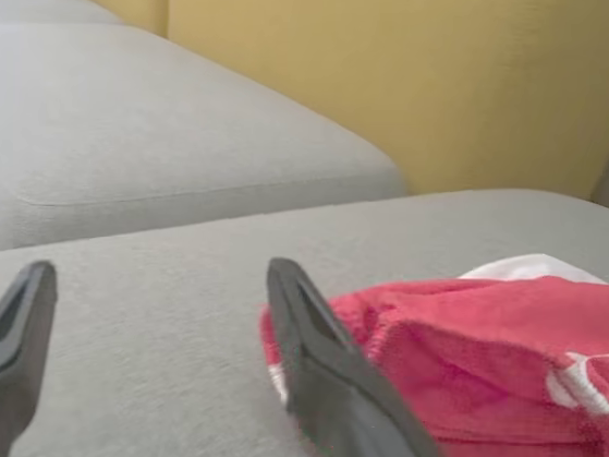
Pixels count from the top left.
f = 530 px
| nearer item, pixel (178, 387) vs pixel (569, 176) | pixel (178, 387) |
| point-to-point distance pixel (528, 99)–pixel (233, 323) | 58.5 centimeters |
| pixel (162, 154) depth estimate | 60.6 centimeters |
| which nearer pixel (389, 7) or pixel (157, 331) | pixel (157, 331) |
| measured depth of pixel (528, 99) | 75.3 centimeters |
